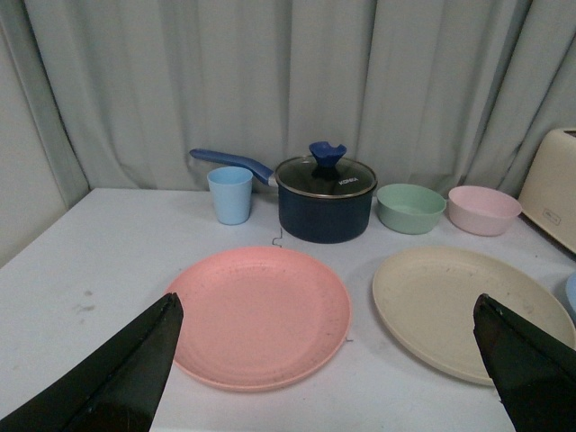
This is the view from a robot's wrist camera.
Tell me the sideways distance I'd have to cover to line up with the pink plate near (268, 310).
left by 33 mm
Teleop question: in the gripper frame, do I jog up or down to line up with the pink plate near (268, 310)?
down
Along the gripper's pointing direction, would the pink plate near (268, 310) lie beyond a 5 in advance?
yep
